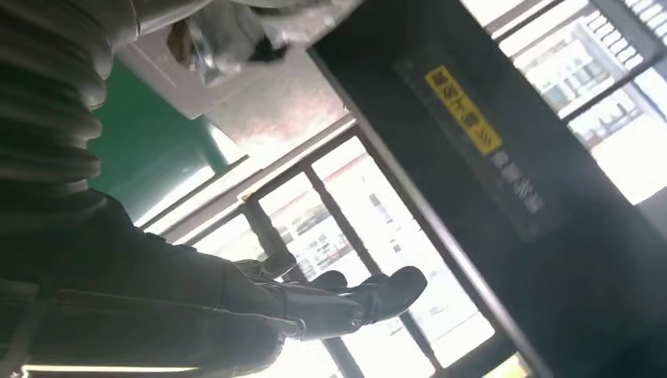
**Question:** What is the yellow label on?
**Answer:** The yellow label is on a large dark panel.

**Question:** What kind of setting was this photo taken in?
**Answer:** Indoors, by large windows

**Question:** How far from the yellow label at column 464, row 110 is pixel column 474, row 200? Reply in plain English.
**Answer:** Straight-line distance, pixel column 474, row 200 to the yellow label at column 464, row 110: 6.6 centimetres.

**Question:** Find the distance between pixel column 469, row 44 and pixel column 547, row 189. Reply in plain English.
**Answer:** The actual distance between pixel column 469, row 44 and pixel column 547, row 189 is close to 11.7 centimetres.

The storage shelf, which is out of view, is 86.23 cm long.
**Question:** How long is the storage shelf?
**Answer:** The storage shelf is 86.23 cm long.

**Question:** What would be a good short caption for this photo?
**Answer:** Robot hand in a bright room

